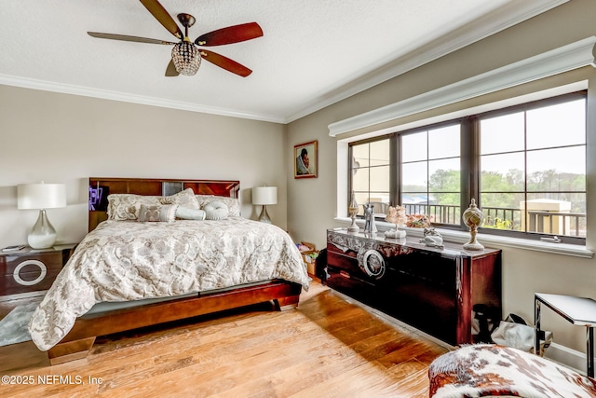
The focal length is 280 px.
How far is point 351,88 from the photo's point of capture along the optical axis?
3.42 meters

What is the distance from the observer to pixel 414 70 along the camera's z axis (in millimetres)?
2756

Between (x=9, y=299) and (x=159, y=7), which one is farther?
(x=9, y=299)

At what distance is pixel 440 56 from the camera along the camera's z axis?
8.27 ft

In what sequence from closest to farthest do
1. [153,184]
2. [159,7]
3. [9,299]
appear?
[159,7] < [9,299] < [153,184]

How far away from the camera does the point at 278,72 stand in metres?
3.08

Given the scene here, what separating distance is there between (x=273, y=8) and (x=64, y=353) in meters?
2.87

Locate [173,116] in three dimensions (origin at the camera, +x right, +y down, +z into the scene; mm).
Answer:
(-1865, -1229, 4164)

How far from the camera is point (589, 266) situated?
1752mm

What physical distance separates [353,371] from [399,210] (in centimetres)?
150

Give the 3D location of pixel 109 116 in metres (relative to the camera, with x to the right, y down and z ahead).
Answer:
(-2.56, -1.13, 3.77)

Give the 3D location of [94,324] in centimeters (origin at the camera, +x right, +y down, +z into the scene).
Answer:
(-150, 93, 205)

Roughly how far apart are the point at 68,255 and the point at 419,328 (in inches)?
152

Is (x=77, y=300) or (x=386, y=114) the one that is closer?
(x=77, y=300)

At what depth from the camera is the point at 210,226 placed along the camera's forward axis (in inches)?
111

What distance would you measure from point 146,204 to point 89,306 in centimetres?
178

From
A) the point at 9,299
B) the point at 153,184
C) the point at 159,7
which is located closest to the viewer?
the point at 159,7

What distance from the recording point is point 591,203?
176cm

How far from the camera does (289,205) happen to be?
5.04m

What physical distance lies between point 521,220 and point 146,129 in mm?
4506

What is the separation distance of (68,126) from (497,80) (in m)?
4.69

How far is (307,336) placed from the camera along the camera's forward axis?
228cm

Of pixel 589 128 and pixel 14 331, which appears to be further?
pixel 14 331
